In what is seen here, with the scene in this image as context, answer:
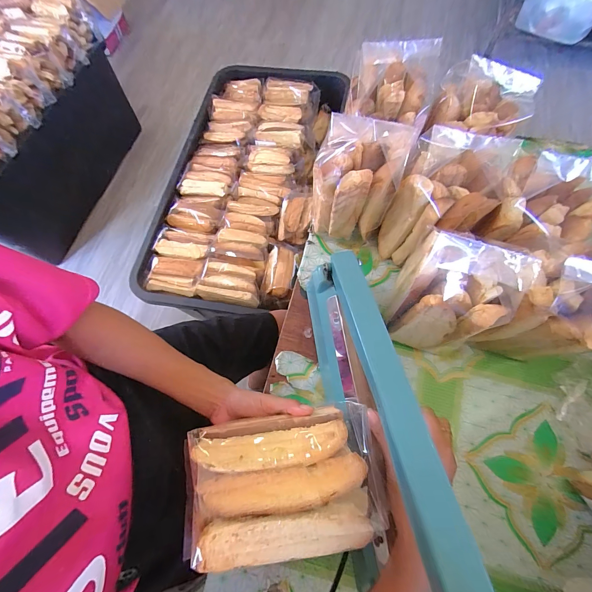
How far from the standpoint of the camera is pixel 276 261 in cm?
77.4

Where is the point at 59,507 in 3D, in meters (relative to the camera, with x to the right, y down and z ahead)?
(-0.191, 0.172, 0.239)

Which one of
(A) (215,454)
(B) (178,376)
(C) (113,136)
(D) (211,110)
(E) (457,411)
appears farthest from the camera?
(C) (113,136)

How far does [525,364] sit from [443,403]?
0.137m

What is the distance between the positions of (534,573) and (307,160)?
1.070m

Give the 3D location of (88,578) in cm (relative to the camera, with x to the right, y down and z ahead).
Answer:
(-15.7, 21.4, 22.1)

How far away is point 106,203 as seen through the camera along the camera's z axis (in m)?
1.466

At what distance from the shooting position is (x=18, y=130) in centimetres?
103.8

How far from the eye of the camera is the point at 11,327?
0.229 meters

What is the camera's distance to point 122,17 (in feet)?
6.701

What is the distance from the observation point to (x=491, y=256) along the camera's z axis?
28.8cm

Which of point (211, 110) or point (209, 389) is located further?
point (211, 110)

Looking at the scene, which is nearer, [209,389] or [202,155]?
[209,389]

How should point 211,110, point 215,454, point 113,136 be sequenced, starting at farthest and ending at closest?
point 113,136 → point 211,110 → point 215,454

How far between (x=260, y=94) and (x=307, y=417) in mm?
1113

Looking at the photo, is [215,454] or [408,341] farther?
[408,341]

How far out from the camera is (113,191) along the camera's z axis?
1.502 meters

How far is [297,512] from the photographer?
236 millimetres

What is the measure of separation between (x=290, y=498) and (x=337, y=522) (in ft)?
0.141

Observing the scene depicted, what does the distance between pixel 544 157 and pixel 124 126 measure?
159.3cm

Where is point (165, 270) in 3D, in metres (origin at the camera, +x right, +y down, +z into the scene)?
(-0.340, -0.065, 0.792)

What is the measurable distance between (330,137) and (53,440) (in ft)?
1.449

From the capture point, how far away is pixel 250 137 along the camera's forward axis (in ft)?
3.204
